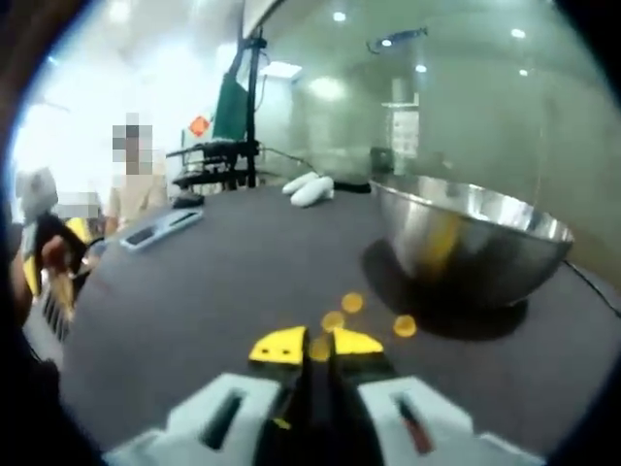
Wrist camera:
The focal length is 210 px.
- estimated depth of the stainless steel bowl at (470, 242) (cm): 8.0
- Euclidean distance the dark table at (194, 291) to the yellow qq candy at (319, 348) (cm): 11.9
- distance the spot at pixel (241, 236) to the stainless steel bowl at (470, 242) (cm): 26.1
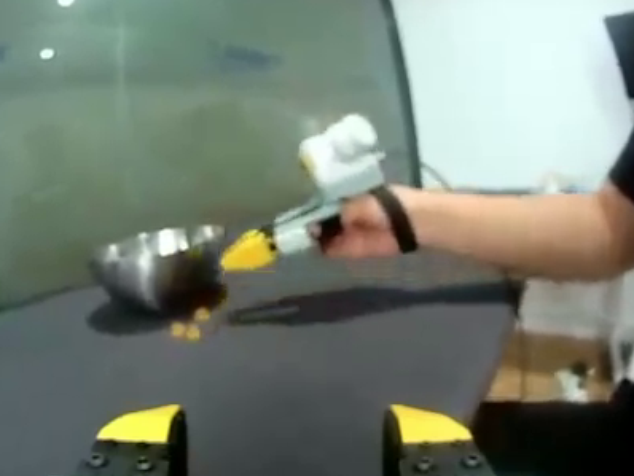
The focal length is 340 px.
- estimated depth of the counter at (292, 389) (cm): 23.0
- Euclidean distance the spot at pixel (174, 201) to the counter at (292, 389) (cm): 65.2
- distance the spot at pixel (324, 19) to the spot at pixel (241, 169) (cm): 75.1
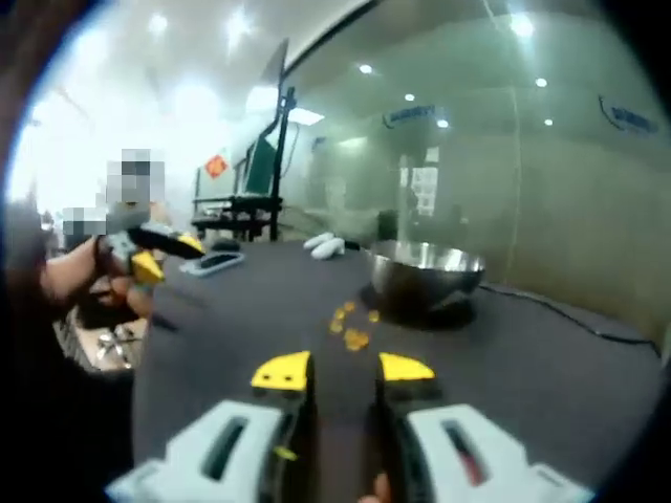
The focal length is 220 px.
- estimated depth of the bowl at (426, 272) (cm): 23.5
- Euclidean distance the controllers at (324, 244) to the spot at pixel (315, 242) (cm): 8.7
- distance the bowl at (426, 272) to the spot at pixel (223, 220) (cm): 175.1
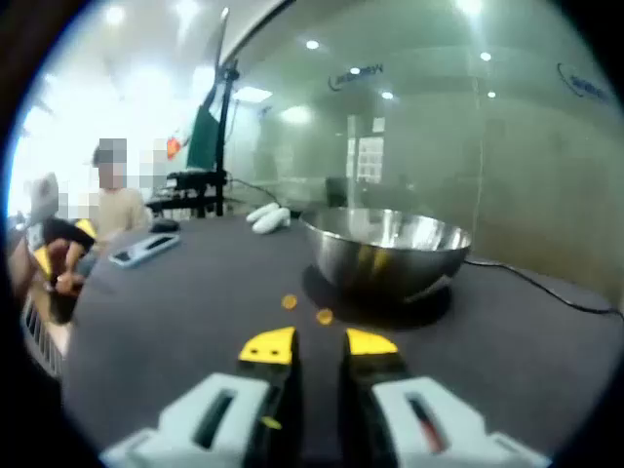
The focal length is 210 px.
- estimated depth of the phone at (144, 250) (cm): 28.7
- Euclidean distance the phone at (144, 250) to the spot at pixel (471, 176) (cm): 72.4
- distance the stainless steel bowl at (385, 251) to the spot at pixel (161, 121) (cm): 382.7
